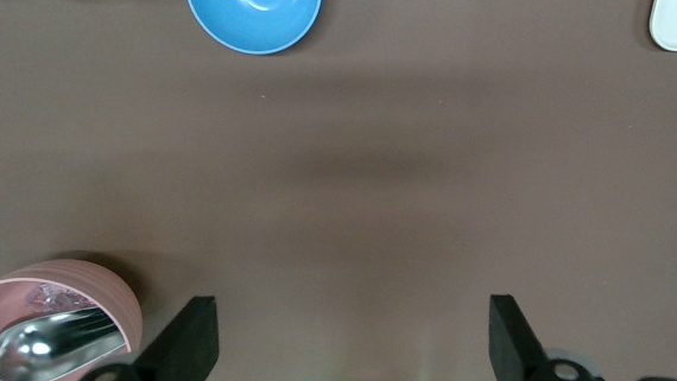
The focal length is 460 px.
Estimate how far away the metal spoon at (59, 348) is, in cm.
59.6
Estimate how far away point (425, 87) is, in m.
0.538
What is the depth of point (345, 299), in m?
0.625
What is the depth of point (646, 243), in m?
0.604
